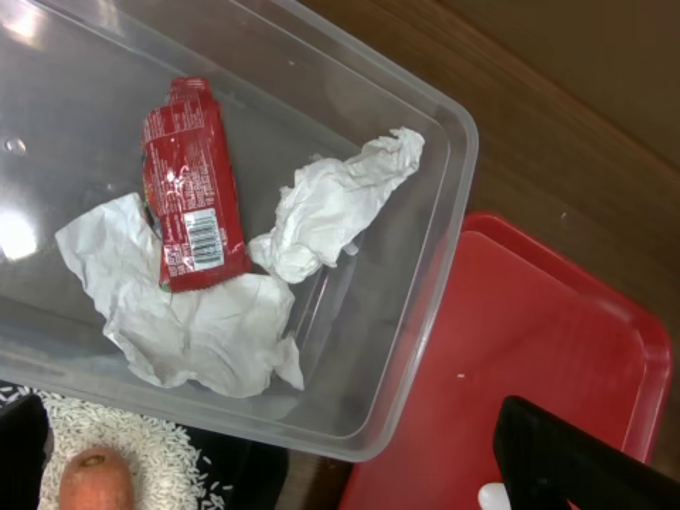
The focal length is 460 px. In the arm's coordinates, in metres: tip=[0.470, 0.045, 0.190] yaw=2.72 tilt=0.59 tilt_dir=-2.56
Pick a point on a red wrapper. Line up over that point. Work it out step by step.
Red wrapper: pixel (187, 177)
Spot straight below the gripper: (170, 328)
Gap right in the picture ≈ 0.007 m
Gap up in the picture ≈ 0.081 m
Picture right, in the arm's axes = (cos(yaw), sin(yaw)) = (cos(2.72), sin(2.72)) = (-0.912, 0.409)
Picture up, in the arm's axes = (-sin(yaw), cos(yaw)) = (-0.409, -0.912)
Move = gap right × picture right + gap up × picture up = 0.007 × (-0.912, 0.409) + 0.081 × (-0.409, -0.912) = (-0.040, -0.071) m
New position = tip + move = (0.470, 0.045) + (-0.040, -0.071) = (0.430, -0.026) m
Distance to move = √((-0.040)² + (-0.071)²) = 0.081 m
Lined up to begin with (within 0.02 m)? 0.081 ≥ 0.02, so no
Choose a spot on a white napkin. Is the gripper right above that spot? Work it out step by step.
White napkin: pixel (200, 335)
Spot straight below the gripper: (170, 328)
Gap right in the picture ≈ 0.018 m
Gap up in the picture ≈ -0.005 m
Picture right, in the arm's axes = (cos(yaw), sin(yaw)) = (cos(2.72), sin(2.72)) = (-0.912, 0.409)
Picture up, in the arm's axes = (-sin(yaw), cos(yaw)) = (-0.409, -0.912)
Move = gap right × picture right + gap up × picture up = 0.018 × (-0.912, 0.409) + (-0.005) × (-0.409, -0.912) = (-0.014, 0.012) m
New position = tip + move = (0.470, 0.045) + (-0.014, 0.012) = (0.456, 0.057) m
Distance to move = √((-0.014)² + 0.012²) = 0.018 m
Lined up (within 0.02 m)? 0.018 < 0.02, so yes
